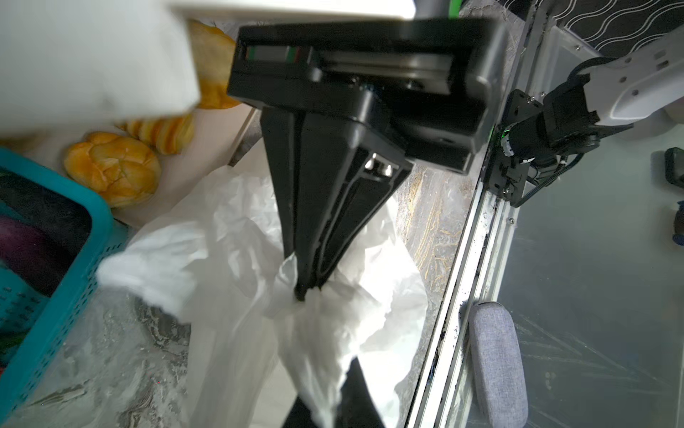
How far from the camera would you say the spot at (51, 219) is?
0.255 m
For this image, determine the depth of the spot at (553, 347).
0.401 m
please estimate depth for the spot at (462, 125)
0.072 m
